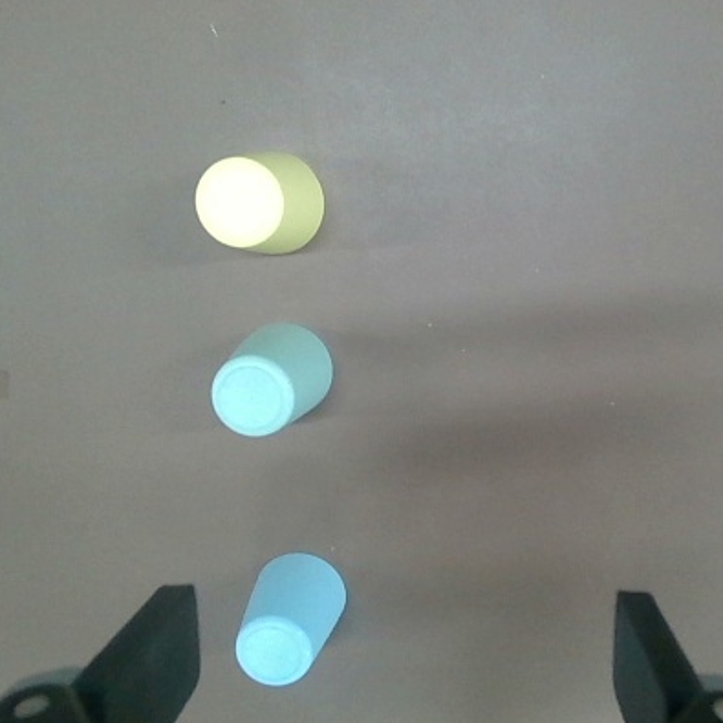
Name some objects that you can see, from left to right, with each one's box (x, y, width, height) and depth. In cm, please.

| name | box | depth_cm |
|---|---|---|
| yellow cup | [196, 152, 128, 102] | 45.0 |
| blue cup | [210, 322, 123, 115] | 46.8 |
| blue cup | [236, 553, 110, 133] | 53.2 |

